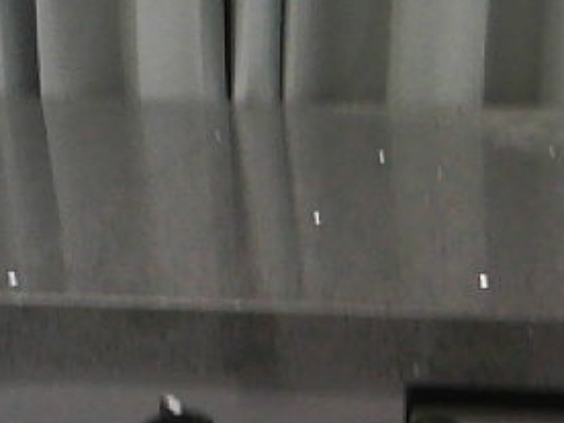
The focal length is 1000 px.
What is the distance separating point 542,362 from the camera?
1.641ft

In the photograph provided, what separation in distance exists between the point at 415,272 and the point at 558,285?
8.1cm

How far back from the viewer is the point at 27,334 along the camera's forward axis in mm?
552

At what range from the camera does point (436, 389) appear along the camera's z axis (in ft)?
1.748

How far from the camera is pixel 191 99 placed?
1.161 m

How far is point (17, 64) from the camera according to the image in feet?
3.988

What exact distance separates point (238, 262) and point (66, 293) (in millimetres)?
100

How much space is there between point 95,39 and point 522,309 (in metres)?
0.804

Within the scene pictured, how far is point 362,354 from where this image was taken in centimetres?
52.1

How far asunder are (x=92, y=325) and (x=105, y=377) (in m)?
0.031

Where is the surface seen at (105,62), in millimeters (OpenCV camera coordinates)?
(-203, -173, 1208)

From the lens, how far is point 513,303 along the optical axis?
51.9cm

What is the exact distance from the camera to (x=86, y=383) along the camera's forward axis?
567 mm

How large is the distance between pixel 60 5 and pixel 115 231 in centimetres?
58.0

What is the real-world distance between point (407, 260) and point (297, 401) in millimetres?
110

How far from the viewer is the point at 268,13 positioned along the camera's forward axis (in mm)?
1119

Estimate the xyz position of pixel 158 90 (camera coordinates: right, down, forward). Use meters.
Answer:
(-0.140, -0.138, 1.178)

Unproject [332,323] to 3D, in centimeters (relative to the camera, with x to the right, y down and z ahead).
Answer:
(2.6, 5.8, 51.9)
